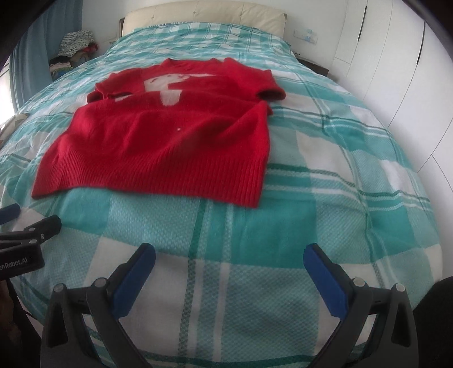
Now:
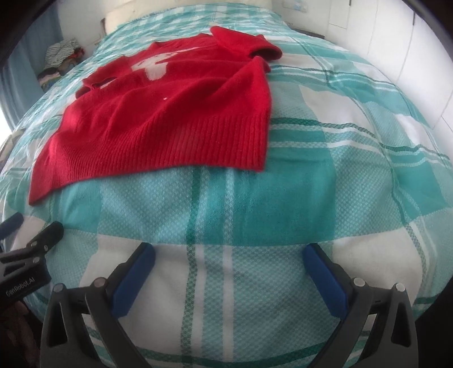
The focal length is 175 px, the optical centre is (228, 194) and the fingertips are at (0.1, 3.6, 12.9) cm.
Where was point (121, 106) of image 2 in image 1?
[136, 127]
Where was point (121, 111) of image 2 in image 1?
[135, 132]
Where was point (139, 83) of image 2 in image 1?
[153, 105]
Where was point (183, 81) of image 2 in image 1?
[194, 113]
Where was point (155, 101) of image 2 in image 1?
[168, 129]
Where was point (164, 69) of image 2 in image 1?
[177, 97]
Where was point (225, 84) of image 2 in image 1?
[232, 126]
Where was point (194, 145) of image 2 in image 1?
[203, 180]
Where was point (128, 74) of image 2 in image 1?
[144, 93]
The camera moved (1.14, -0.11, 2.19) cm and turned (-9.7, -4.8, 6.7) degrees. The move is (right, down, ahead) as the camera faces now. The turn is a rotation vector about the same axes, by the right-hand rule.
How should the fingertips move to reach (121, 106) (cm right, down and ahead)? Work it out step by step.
Match in image 1: (136, 127)
Lens distortion: too large to triangulate
Depth by eye ≈ 14.1 cm
Right of the camera ≈ -11.3 cm
Down from the camera ≈ -9.4 cm
From the fingertips = (right, down, depth) − fingertips = (-11.3, -9.4, 14.1) − (0.1, 3.6, 12.9) = (-11.4, -13.0, 1.2) cm
Between the fingers? no
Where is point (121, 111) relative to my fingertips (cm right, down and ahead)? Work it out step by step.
Match in image 1: (135, 132)
Lens distortion: too large to triangulate
Depth by eye ≈ 13.8 cm
Right of the camera ≈ -10.9 cm
Down from the camera ≈ -8.4 cm
From the fingertips = (right, down, depth) − fingertips = (-10.9, -8.4, 13.8) − (0.1, 3.6, 12.9) = (-11.0, -12.0, 0.9) cm
Between the fingers? no
